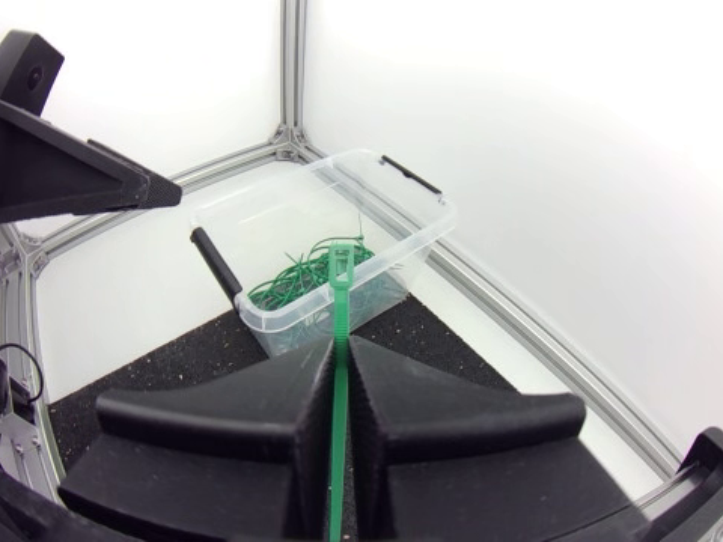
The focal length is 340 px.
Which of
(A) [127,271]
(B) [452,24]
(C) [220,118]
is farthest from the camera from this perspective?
(C) [220,118]

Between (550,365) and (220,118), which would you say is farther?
(220,118)

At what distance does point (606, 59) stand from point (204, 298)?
0.65m

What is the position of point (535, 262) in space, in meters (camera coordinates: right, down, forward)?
(0.269, -0.010, 0.482)

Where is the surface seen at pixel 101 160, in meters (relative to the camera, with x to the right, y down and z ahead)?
(-0.091, -0.038, 0.090)

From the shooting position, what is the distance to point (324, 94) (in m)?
0.67

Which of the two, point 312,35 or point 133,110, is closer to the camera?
point 133,110

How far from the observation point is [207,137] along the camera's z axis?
2.168 feet

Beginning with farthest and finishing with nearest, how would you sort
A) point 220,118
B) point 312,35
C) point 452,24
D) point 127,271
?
point 220,118
point 312,35
point 127,271
point 452,24

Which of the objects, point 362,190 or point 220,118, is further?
point 220,118

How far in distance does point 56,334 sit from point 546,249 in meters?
0.80

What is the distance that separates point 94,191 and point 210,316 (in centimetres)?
42.1

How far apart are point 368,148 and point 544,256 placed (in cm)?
39.2

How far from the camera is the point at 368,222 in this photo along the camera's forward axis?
55.4 centimetres

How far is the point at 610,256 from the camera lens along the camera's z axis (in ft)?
1.23

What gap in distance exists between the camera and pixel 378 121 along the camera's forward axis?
59.4 cm

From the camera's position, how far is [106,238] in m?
0.56

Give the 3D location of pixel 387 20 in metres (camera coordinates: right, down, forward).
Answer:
(0.049, -0.411, 0.454)

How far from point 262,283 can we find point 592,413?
0.56 m

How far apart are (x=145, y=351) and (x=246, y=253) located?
0.22m

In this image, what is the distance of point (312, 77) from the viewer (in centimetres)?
66.8

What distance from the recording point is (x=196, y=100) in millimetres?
586

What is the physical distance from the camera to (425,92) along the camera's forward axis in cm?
48.6
